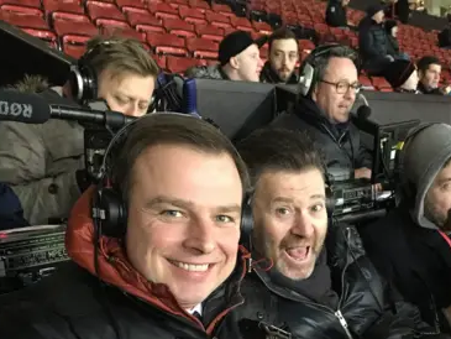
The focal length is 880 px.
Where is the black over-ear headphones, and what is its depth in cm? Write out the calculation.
Position in the image: (113, 193)
Edge pixels: (95, 191), (248, 192)
Size in the image = √((248 − 95)² + (192 − 191)²) = 153 px
Physical size ≈ 19.7 cm
Distance = focal length × physical size ÷ size in the image = 880 × 19.7 ÷ 153 = 113.3 cm
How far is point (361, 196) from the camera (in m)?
1.886
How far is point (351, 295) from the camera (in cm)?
161.6
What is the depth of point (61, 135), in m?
1.874
